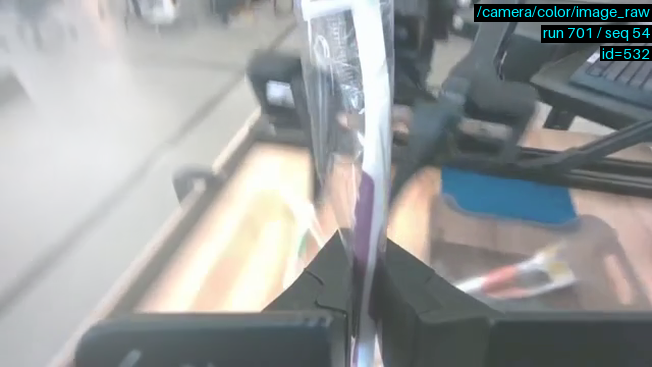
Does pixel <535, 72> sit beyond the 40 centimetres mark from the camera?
Yes
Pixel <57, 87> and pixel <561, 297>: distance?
Roughly 350.8 centimetres
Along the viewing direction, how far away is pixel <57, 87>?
Roughly 266.6 centimetres
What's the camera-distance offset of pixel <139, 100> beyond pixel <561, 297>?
Roughly 216.1 centimetres
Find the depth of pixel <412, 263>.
Roughly 8.0 centimetres
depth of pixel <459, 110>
Roughly 20.3 centimetres
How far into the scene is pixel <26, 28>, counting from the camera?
Roughly 334.7 centimetres
